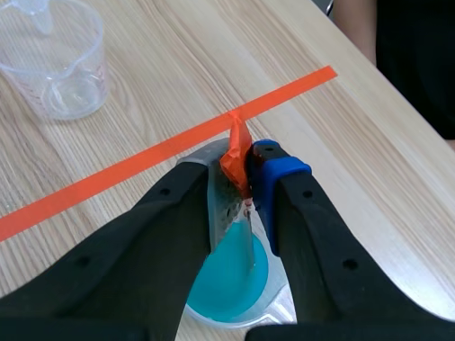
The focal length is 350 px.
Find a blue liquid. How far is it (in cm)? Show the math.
Pixel: (226, 288)
Edges: (204, 316), (260, 241)
Span in pixels = sqrt((260 - 204)^2 + (316 - 241)^2) = 94 px
True span ≈ 7.3 cm
Distance = focal length * true span / span in pixels = 350 * 7.3 / 94 = 27.2 cm
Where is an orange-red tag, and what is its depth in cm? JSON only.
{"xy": [232, 162], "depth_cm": 11.1}
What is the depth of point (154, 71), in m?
0.407
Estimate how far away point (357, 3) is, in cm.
63.8
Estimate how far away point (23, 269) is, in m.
0.284
